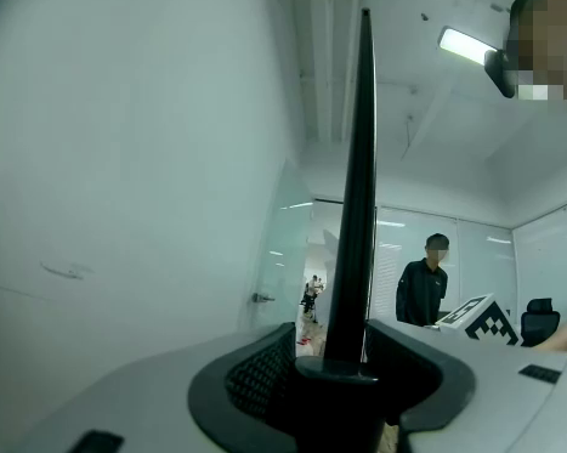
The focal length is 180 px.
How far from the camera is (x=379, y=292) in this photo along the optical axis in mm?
1971

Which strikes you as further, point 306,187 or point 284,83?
point 306,187

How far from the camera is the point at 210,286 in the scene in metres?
1.084

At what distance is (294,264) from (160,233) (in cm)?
159.4

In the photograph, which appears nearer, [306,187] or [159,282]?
[159,282]

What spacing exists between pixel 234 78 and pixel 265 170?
0.785m

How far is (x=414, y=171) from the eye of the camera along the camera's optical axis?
2303mm

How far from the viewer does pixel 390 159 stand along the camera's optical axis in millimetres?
2457

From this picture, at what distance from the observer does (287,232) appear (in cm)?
208.3

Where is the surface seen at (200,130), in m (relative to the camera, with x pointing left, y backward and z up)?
(0.427, -0.866, 0.477)

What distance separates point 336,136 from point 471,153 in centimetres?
235.7

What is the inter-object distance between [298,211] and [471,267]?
2.607 m

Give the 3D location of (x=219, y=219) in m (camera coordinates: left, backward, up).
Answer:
(0.391, -1.122, 0.045)

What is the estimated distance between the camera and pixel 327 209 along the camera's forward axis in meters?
2.536

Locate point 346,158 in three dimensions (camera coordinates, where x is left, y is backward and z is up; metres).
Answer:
(-0.943, -2.636, 1.074)

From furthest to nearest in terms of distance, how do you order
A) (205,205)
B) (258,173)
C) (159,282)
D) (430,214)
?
(430,214) > (258,173) > (205,205) > (159,282)

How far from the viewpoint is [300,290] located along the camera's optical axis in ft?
7.290

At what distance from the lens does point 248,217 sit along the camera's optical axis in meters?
1.454

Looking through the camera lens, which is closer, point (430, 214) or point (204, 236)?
point (204, 236)

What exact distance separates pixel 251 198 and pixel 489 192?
3.679 metres

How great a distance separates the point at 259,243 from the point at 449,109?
2.944 m

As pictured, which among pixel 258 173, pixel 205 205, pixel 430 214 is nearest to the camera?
pixel 205 205

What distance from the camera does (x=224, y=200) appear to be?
1147 mm
